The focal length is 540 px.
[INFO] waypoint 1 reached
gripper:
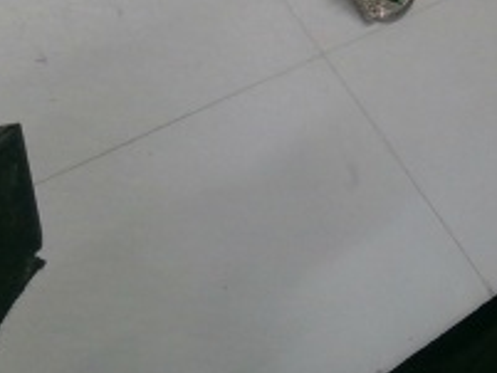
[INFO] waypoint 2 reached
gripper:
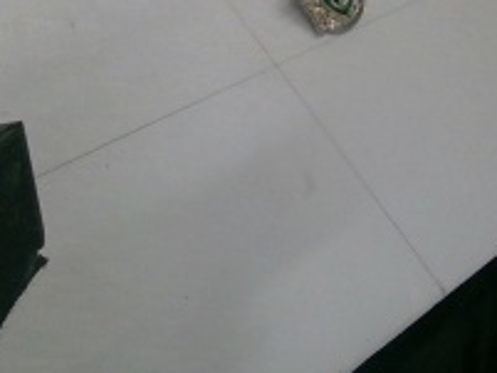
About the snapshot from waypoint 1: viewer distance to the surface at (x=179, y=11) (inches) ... 8.2
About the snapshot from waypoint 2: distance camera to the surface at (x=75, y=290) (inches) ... 6.4
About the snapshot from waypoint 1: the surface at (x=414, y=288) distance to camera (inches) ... 7.0
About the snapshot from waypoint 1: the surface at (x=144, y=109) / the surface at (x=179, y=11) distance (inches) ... 1.8
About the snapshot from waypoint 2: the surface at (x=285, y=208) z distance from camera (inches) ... 7.5
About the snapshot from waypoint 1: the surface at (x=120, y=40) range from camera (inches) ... 7.8
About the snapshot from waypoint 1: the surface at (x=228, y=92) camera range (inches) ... 7.7
